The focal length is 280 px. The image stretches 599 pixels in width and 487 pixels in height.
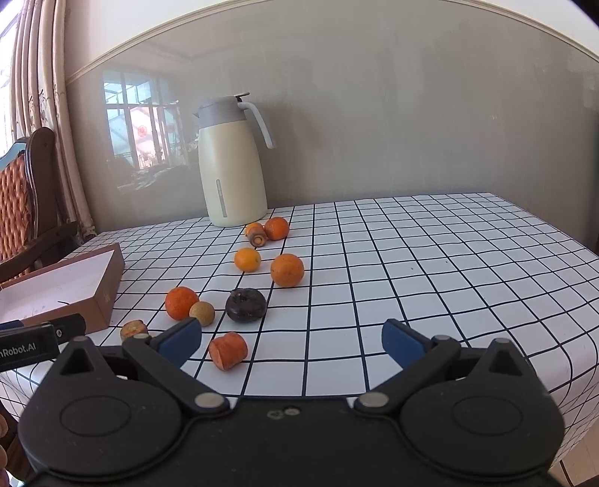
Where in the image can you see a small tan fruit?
(202, 313)

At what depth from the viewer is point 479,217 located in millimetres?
455

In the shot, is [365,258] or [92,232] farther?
[92,232]

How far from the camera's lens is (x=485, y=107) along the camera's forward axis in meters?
0.523

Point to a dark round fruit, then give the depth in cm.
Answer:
[245,304], 27.4 cm

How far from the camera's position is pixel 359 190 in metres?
0.656

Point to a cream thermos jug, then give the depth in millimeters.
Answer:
(232, 161), 527 millimeters

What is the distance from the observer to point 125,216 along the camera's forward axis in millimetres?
746

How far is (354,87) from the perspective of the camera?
0.558 meters

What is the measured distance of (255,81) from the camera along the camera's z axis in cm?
57.1

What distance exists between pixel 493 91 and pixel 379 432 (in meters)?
0.825

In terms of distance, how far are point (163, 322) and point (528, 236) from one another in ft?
1.856

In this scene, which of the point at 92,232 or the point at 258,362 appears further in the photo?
the point at 92,232

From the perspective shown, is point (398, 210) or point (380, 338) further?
point (398, 210)

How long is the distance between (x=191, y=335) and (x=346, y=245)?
1.097 feet

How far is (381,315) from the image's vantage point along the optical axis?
0.261 meters

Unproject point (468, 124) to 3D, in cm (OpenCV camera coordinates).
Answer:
(44.3, -32.9, 55.1)

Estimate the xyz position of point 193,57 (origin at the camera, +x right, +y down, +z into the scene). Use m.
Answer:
(-0.254, -0.500, 0.550)

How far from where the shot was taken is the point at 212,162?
0.526 meters

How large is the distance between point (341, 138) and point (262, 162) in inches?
7.89

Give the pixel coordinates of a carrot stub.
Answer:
[134, 329]
